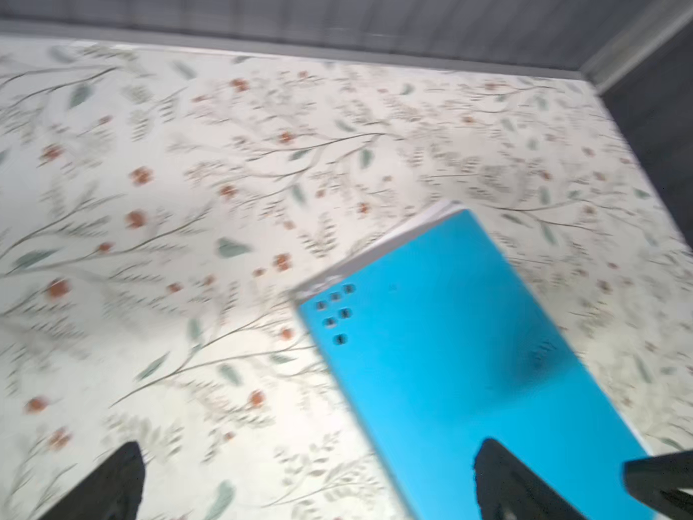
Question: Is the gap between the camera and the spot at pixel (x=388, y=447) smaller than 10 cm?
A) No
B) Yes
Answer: A)

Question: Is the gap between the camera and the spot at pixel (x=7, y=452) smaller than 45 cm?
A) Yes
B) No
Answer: A)

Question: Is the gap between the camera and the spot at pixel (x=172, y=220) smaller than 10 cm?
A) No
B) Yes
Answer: A)

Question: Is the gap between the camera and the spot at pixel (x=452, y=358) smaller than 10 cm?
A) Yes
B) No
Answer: B)

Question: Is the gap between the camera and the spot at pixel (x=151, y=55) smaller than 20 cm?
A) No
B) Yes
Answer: A)

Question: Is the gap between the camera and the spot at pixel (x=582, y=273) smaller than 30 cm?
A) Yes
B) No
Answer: B)

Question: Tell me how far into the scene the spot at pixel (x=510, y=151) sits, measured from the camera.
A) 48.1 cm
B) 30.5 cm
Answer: A)

